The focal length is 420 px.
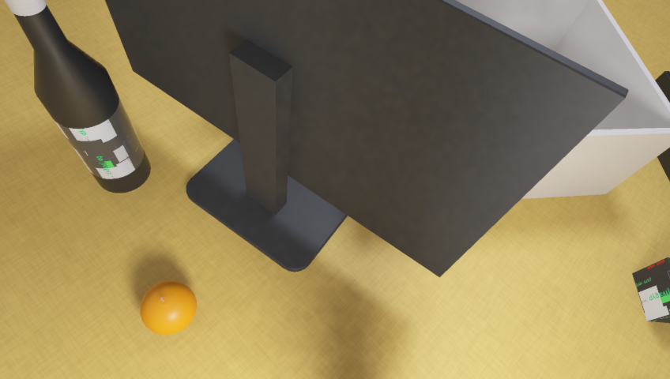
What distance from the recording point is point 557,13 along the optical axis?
0.739 metres

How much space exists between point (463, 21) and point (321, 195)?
12.54 inches

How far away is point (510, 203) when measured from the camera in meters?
0.355

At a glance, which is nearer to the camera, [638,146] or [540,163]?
[540,163]

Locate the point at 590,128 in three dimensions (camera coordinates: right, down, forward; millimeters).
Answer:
(161, -38, 266)

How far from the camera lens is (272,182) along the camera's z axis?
54.1 centimetres

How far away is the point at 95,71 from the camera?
0.462 meters

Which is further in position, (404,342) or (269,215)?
(269,215)

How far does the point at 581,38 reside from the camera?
744 mm

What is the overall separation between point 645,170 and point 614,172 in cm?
16.4

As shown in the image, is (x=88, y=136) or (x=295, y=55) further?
(x=88, y=136)

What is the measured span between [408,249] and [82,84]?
1.331 ft

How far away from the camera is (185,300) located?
49.9 cm

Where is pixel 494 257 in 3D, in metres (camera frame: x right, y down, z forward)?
(0.238, 0.102, 0.633)

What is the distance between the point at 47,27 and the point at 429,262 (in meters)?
0.465

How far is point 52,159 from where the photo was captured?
628 mm

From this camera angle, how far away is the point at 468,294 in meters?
0.599
